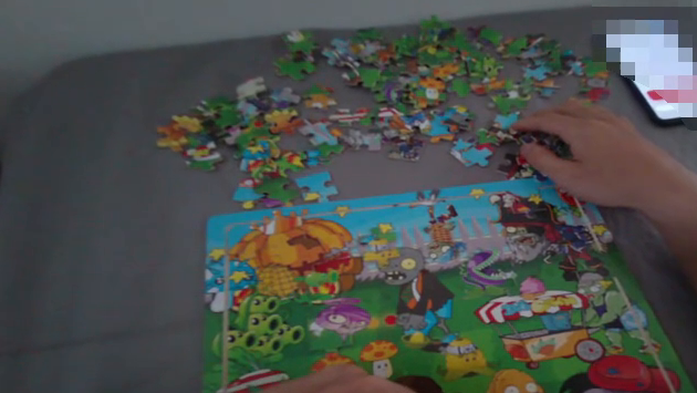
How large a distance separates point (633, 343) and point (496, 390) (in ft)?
0.329

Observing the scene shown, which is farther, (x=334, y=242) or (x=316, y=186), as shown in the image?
(x=316, y=186)

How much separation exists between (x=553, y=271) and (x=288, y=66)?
339 millimetres

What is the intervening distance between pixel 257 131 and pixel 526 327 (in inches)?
11.76

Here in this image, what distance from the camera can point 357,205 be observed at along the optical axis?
11.57 inches

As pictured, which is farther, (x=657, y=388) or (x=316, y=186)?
(x=316, y=186)

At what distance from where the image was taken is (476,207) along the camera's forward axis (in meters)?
0.270

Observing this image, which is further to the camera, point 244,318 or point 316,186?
point 316,186

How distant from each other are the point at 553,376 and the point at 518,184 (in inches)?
7.60

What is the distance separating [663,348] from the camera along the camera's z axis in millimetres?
163

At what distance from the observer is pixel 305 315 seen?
23.8 cm

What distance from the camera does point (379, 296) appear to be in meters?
0.236

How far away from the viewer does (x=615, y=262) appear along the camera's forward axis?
21.3 centimetres

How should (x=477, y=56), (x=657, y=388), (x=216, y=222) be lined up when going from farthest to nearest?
(x=477, y=56) → (x=216, y=222) → (x=657, y=388)

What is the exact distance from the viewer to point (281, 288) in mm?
255

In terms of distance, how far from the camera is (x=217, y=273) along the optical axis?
0.272 metres

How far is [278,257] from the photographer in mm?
273

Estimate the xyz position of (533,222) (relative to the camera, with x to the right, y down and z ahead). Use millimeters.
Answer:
(139, 23, 250)

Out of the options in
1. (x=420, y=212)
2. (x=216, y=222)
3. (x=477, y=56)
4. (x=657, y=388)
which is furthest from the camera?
(x=477, y=56)

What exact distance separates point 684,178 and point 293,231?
0.269 m

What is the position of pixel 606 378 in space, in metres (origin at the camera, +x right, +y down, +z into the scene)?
(0.154, 0.145, 0.161)

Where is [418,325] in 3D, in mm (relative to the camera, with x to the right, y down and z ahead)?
(43, 112, 216)

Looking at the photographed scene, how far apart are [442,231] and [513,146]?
0.412 feet
